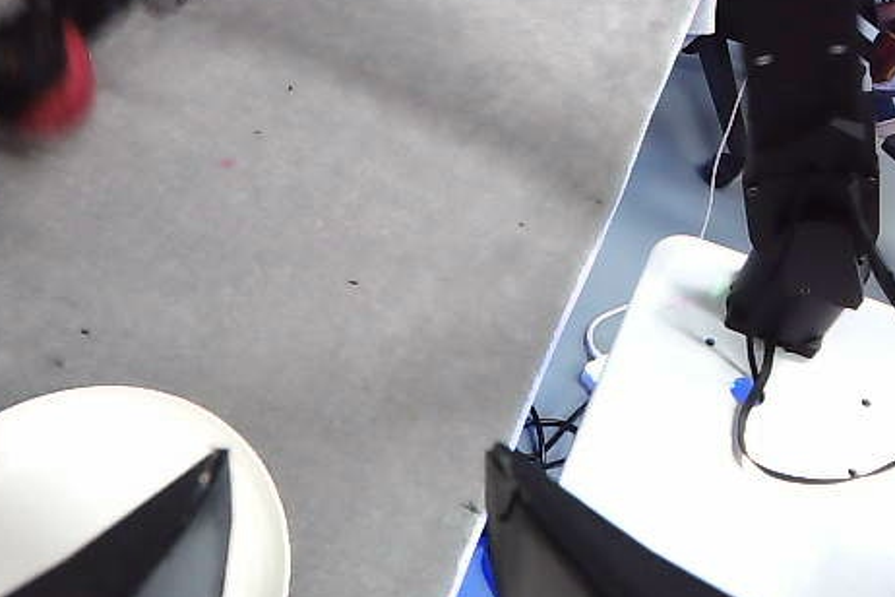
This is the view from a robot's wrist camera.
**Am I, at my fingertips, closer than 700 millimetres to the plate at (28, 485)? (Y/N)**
Y

